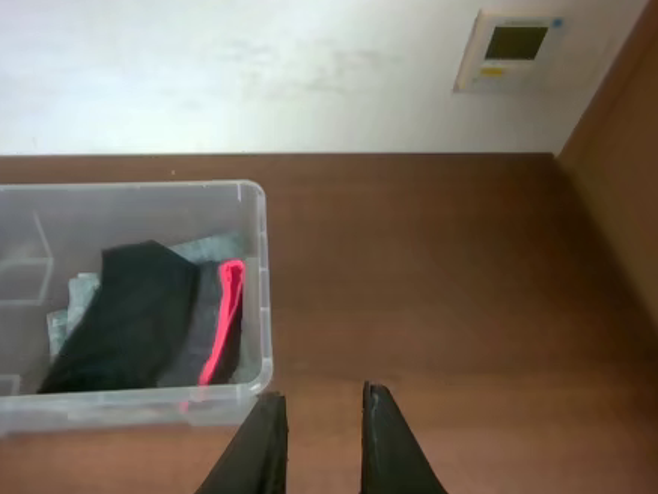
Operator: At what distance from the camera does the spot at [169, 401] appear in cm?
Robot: 43.6 centimeters.
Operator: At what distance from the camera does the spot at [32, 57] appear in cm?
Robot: 66.7 centimeters.
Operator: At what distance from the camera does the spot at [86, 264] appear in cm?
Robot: 65.2 centimeters.
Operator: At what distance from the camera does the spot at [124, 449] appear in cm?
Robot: 52.8 centimeters.
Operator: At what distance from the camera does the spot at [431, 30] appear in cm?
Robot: 70.7 centimeters.
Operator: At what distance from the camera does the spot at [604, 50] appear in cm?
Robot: 76.3 centimeters.
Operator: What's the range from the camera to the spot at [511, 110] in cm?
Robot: 83.7 centimeters.
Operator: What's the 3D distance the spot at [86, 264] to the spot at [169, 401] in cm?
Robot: 30.9 centimeters.
